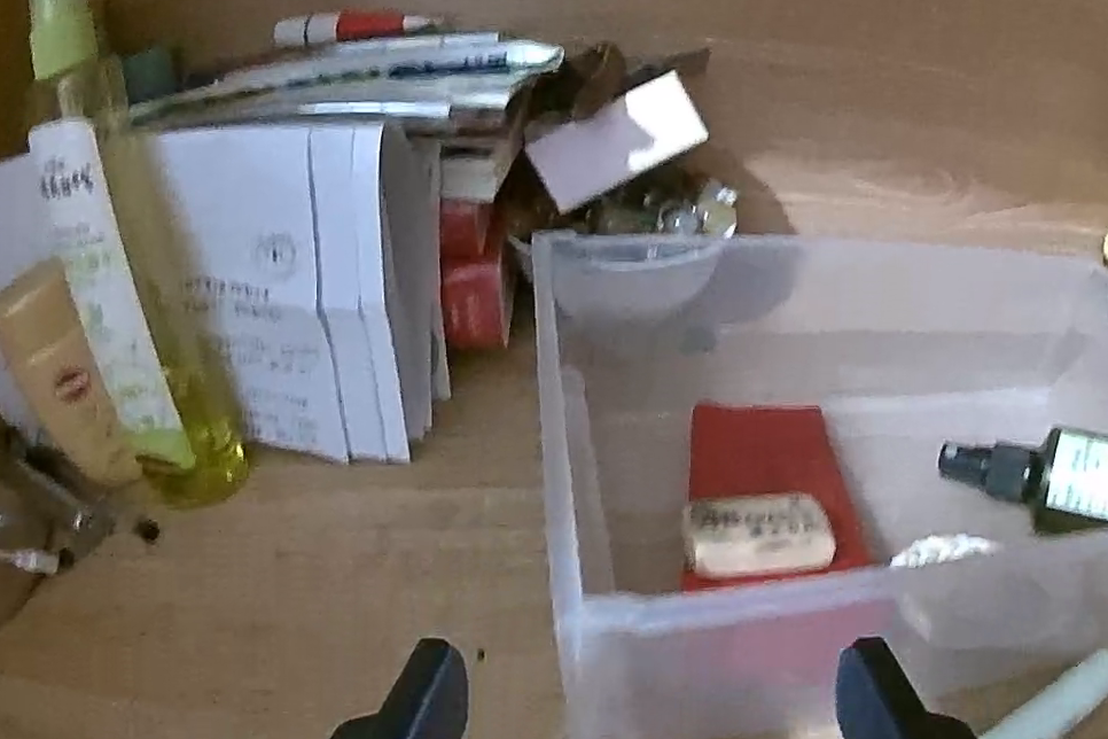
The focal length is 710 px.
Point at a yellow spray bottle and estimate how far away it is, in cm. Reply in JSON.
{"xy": [125, 271], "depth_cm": 17.3}
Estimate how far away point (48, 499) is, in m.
0.22
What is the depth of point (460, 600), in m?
0.22
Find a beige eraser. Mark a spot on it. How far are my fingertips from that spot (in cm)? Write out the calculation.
Where the fingertips would meet: pixel (652, 656), depth ~ 13.1 cm
Beige eraser: pixel (758, 535), depth ~ 18.8 cm
Ahead = object depth - fingertip depth = 18.8 - 13.1 = 5.7 cm
Right of the fingertips ~ 2.8 cm
Down from the fingertips ~ -1.8 cm
Straight-line distance = sqrt(ahead**2 + right**2 + down**2) = sqrt(5.7**2 + 2.8**2 + (-1.8)**2) = 6.6 cm
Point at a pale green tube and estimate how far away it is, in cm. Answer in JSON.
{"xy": [1056, 707], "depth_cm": 17.5}
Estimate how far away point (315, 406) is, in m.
0.24
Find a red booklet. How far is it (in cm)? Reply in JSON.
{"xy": [758, 449], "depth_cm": 26.1}
